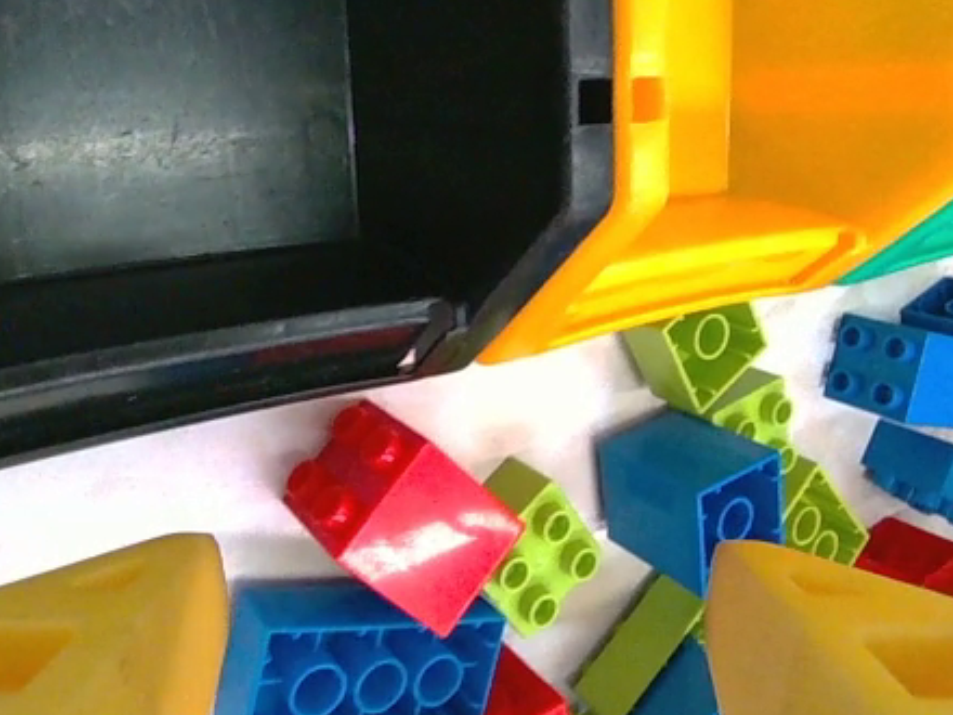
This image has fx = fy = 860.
In image coordinates, the red brick at (x=399, y=508) lies on the following side of the gripper: left.
Horizontal side of the fingertips where the blue brick at (x=356, y=674) appears: left
For the blue brick at (x=356, y=674) versus the red brick at (x=399, y=508) in the camera frame, the vertical direction is down.
